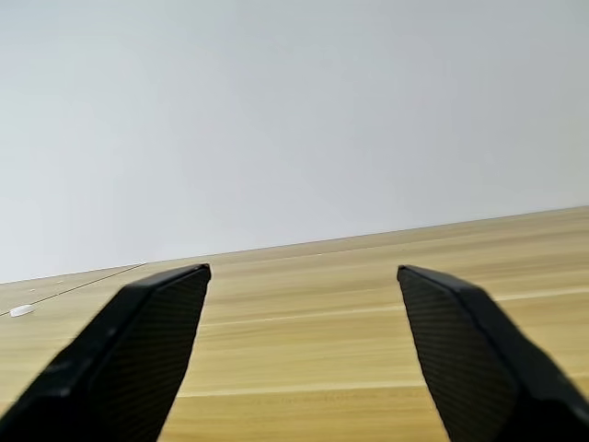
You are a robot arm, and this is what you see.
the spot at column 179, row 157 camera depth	610 millimetres
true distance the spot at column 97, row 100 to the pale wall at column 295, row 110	438 millimetres
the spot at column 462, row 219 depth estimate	584 millimetres
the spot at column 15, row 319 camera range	467 millimetres
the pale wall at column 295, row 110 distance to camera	558 millimetres
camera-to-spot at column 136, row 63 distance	574 millimetres
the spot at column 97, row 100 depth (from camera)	606 millimetres
